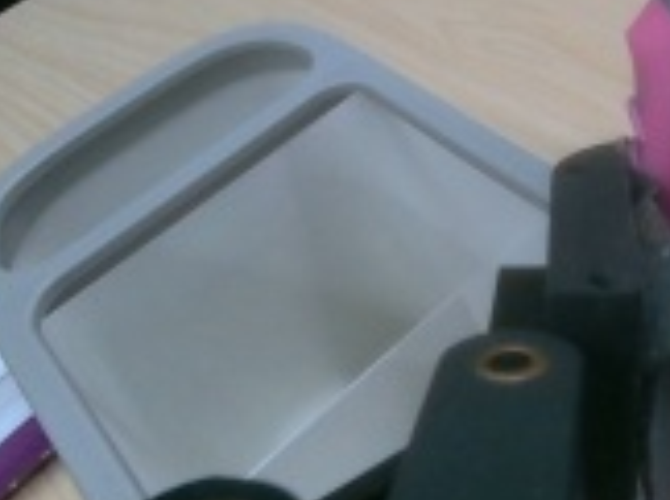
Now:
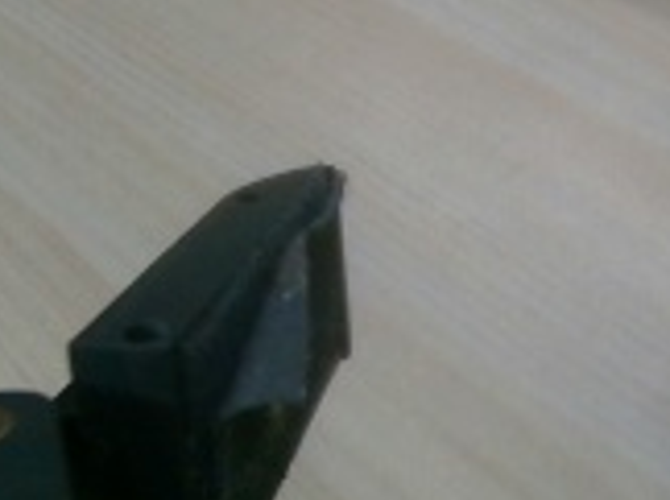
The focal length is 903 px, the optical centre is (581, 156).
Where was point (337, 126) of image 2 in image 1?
out of view
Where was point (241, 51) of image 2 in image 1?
out of view
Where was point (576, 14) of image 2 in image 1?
out of view
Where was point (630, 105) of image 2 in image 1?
out of view
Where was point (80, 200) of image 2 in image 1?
out of view
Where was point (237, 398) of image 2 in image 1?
on the gripper
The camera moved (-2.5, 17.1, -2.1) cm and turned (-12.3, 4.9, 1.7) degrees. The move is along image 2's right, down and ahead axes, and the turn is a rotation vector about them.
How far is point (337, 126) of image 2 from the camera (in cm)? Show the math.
Same point in image 1: out of view, so can't triangulate
Depth by eye ≈ 18.8 cm
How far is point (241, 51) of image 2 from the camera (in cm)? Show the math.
Same point in image 1: out of view, so can't triangulate
Depth by eye ≈ 20.3 cm
